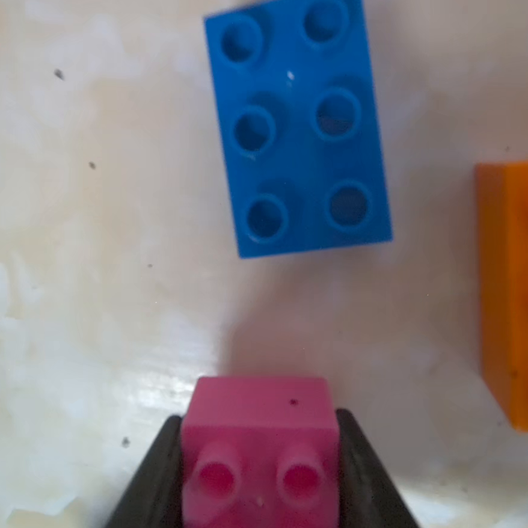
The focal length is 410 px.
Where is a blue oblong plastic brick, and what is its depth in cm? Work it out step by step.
Location: (297, 115)
Edge pixels: (219, 130), (376, 108)
Span in pixels = √((376 - 219)² + (130 - 108)²) = 159 px
True span ≈ 3.3 cm
Depth = focal length · true span / span in pixels = 410 · 3.3 / 159 = 8.5 cm
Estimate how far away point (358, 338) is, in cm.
10.5
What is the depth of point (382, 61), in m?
0.10
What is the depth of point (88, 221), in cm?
12.0
